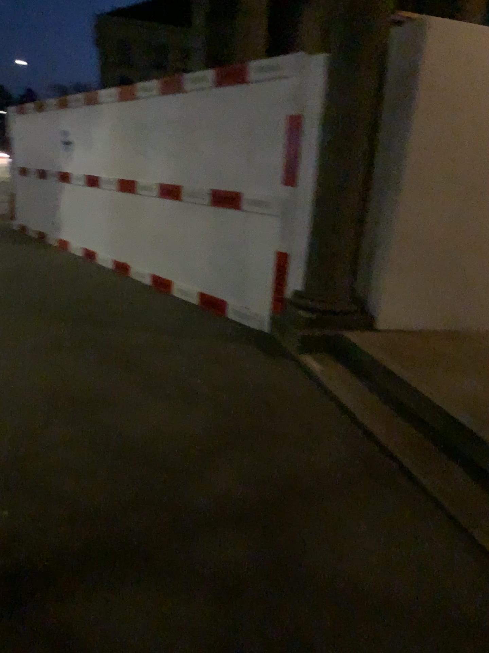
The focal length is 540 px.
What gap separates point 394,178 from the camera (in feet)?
12.6

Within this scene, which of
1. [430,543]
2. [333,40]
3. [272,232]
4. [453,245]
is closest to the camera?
[430,543]

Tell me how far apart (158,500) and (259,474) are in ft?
1.62

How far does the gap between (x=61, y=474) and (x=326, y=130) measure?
281 cm

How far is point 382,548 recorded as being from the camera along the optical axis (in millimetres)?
2027

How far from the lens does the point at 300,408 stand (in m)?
3.17

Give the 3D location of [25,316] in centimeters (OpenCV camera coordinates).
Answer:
(-185, -3, 460)

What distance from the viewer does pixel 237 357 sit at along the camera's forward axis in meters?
3.94

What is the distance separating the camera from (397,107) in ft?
12.5

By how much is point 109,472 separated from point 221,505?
1.77 ft

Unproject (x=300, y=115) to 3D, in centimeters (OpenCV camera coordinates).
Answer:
(42, -150, 399)

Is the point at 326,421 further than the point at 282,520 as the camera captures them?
Yes

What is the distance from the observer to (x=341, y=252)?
391 cm

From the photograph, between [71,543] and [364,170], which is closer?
[71,543]

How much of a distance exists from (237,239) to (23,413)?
253cm

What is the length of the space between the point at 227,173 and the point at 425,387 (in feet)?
8.60

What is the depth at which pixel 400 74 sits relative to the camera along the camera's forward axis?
3.75 metres

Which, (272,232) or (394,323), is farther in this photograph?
(272,232)

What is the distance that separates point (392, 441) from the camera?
9.17 feet

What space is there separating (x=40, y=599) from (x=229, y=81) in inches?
162

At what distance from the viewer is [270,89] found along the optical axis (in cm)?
419

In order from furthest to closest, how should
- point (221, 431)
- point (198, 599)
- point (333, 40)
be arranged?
point (333, 40), point (221, 431), point (198, 599)

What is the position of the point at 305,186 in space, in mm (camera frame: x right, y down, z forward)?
(461, -986, 4023)
